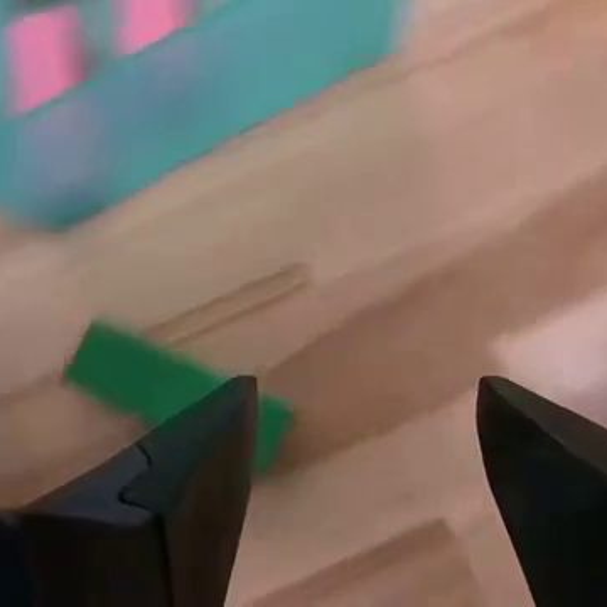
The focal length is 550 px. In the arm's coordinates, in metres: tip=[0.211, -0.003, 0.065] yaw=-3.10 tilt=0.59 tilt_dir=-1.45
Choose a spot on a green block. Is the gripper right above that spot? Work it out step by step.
Green block: at (161, 386)
Spot straight below the gripper: (367, 422)
Gap right in the picture ≈ -0.075 m
Gap up in the picture ≈ 0.013 m
Picture right, in the arm's axes = (cos(yaw), sin(yaw)) = (cos(-3.10), sin(-3.10)) = (-0.999, -0.042)
Picture up, in the arm's axes = (-sin(yaw), cos(yaw)) = (0.042, -0.999)
Move = gap right × picture right + gap up × picture up = -0.075 × (-0.999, -0.042) + 0.013 × (0.042, -0.999) = (0.075, -0.010) m
Target = tip + move = (0.211, -0.003) + (0.075, -0.010) = (0.286, -0.013) m
Length of the move = √(0.075² + (-0.010)²) = 0.076 m
Lined up (within 0.02 m)? 0.076 ≥ 0.02, so no
